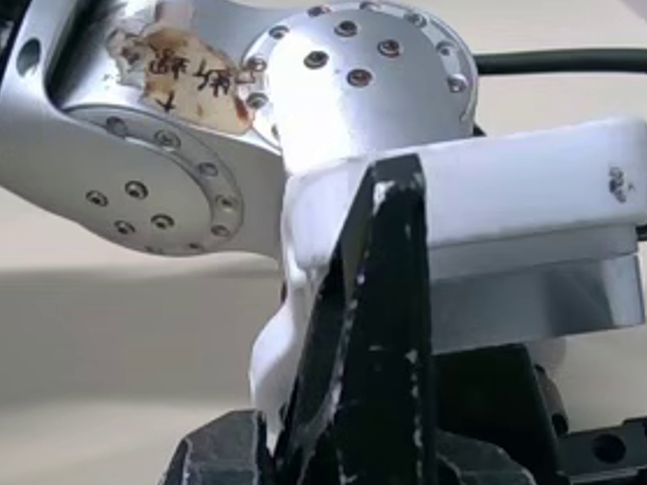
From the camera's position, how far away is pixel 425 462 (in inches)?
2.77

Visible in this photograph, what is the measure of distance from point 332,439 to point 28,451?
0.174 meters

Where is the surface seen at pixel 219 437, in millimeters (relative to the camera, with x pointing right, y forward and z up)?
(-9, 79, -17)

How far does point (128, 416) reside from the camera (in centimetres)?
23.4

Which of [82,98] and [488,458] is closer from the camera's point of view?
[488,458]

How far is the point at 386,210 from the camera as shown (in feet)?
0.230

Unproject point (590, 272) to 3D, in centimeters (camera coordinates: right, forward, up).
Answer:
(3.2, 11.1, -0.4)

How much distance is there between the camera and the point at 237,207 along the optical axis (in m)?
0.216

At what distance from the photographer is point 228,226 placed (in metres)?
0.220

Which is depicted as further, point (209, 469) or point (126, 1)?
point (126, 1)

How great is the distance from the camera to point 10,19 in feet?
0.673

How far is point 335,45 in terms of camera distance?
212 millimetres

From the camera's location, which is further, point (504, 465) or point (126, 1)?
point (126, 1)

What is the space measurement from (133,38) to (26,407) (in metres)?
0.100

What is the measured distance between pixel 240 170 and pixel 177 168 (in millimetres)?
14

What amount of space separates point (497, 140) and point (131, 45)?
124mm

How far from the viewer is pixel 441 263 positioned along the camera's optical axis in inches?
4.26

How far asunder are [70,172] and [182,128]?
30mm

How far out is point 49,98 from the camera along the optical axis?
0.204 meters

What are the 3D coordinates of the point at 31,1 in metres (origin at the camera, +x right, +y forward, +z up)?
(-0.066, 0.207, 0.054)
